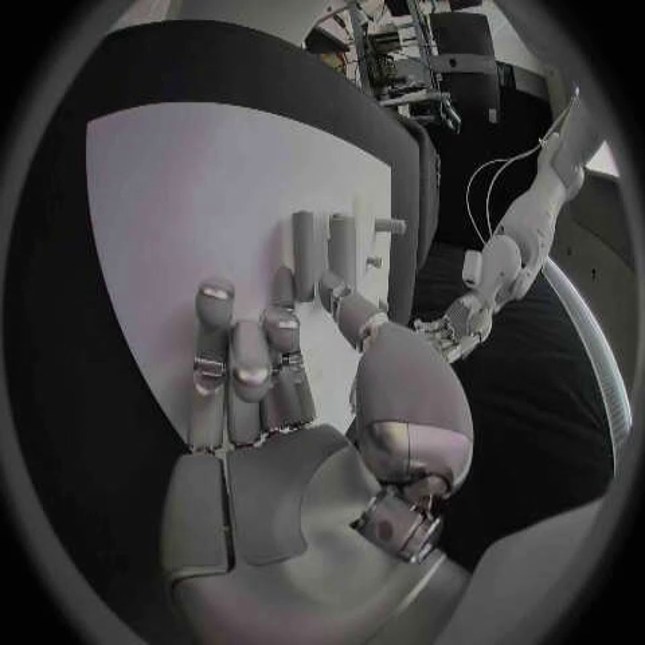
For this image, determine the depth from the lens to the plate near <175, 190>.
Approx. 0.068 metres
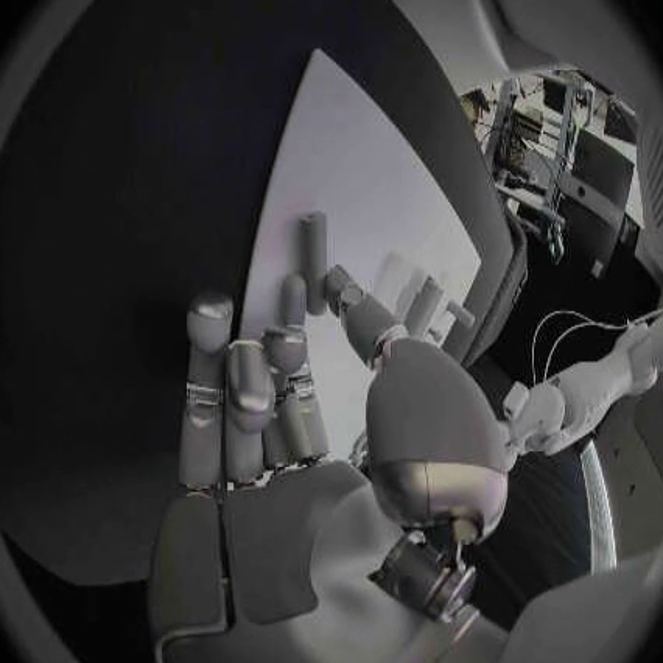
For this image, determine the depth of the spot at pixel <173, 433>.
Approx. 0.128 metres
